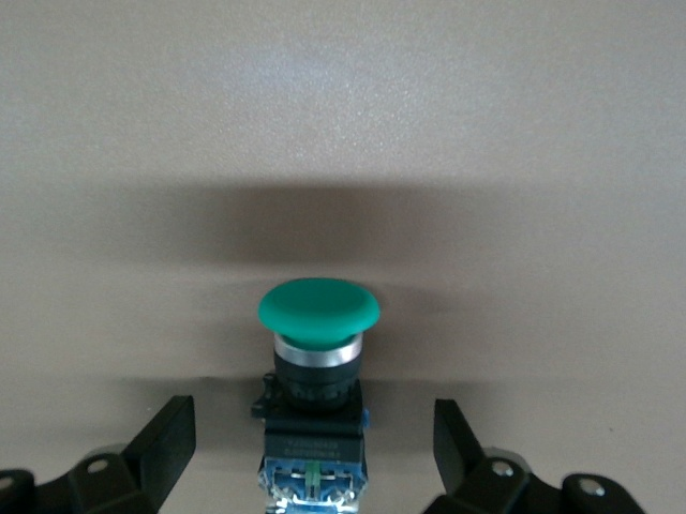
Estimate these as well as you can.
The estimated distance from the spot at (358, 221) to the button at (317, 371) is 5.4 cm.
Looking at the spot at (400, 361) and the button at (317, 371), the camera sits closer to the button at (317, 371).
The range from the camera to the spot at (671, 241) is 14.9 cm.
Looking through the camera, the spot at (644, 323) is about 15.6 cm away.
